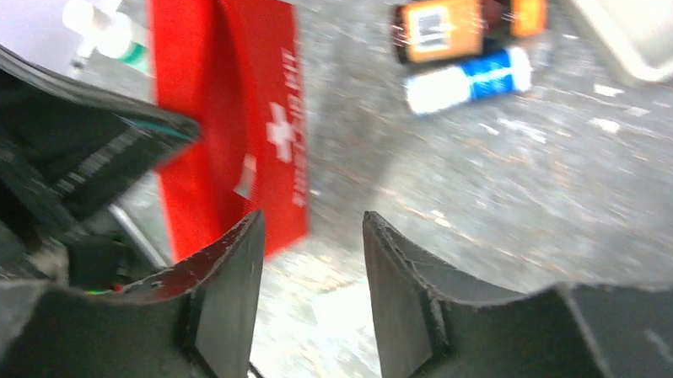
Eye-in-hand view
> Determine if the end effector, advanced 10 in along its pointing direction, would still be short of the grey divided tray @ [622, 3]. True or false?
false
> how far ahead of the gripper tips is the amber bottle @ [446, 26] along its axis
6 in forward.
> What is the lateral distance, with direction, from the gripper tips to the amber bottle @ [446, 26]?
4 in right, roughly.
